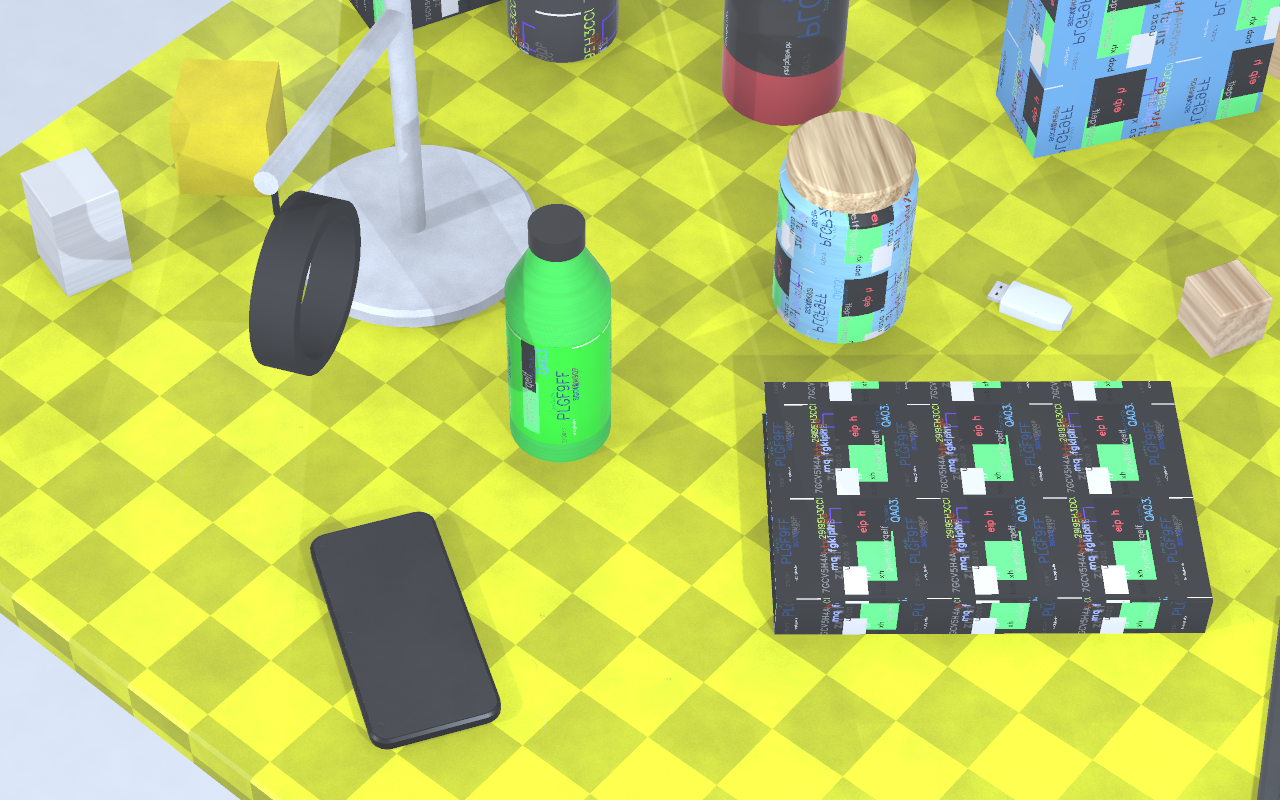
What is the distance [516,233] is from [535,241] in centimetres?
20.4

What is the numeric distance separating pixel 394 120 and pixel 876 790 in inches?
18.64

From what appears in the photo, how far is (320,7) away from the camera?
5.734 feet

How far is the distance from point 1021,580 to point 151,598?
45.7 cm

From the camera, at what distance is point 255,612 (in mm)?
1416

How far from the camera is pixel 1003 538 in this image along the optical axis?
1.42 m

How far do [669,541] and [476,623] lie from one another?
116 millimetres

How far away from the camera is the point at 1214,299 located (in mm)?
1527

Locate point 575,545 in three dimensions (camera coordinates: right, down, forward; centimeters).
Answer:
(-3.5, 7.8, 144.8)

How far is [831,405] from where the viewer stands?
1481 millimetres

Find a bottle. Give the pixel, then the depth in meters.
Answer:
(558, 340), 1.415 meters

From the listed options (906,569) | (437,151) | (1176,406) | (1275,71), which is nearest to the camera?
(906,569)

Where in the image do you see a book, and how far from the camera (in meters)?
(981, 509), 1.432 meters

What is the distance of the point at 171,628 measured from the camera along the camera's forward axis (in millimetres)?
1408

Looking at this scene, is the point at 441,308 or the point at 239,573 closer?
the point at 239,573

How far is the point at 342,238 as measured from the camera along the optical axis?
1403 mm

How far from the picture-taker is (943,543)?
4.647ft

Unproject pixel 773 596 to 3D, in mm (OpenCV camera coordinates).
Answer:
(71, 104, 1425)

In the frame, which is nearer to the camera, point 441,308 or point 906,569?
point 906,569
